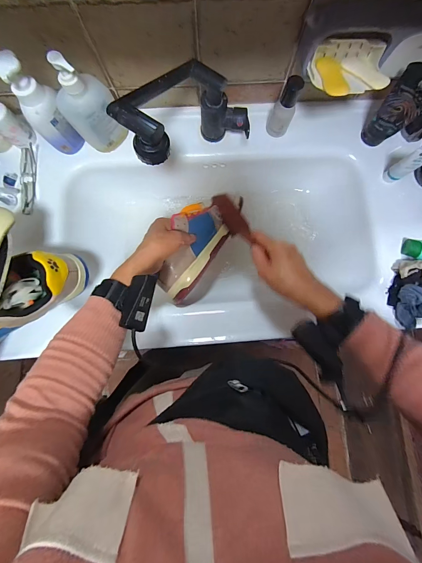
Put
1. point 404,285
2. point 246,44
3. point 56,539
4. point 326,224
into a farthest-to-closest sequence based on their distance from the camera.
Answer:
point 326,224, point 404,285, point 246,44, point 56,539

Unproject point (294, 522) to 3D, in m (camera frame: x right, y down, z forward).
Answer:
(0.059, 0.161, 0.235)

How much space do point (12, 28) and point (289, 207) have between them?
1.940 feet

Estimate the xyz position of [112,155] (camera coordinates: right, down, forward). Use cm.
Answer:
(-21.1, -27.7, 57.3)

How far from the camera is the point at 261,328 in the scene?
528 millimetres

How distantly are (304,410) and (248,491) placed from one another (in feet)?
0.657

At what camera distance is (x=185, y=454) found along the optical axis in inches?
11.76

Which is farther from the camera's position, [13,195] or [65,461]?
[13,195]

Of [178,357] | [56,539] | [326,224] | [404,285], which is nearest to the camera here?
[56,539]

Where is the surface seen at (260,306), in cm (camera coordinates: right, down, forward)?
(9.4, 3.6, 55.3)

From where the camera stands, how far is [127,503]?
245mm

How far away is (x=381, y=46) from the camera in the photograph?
0.361 metres

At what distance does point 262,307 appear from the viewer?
0.551m

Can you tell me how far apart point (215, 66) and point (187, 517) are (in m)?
0.587

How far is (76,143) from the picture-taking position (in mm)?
519

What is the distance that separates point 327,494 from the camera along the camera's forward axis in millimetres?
249

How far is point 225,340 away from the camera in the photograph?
0.536m

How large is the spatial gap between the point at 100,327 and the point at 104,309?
25 mm

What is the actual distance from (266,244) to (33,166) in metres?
0.481

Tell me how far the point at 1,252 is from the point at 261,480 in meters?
0.411

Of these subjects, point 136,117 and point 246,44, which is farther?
point 246,44

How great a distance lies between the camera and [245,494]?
259mm
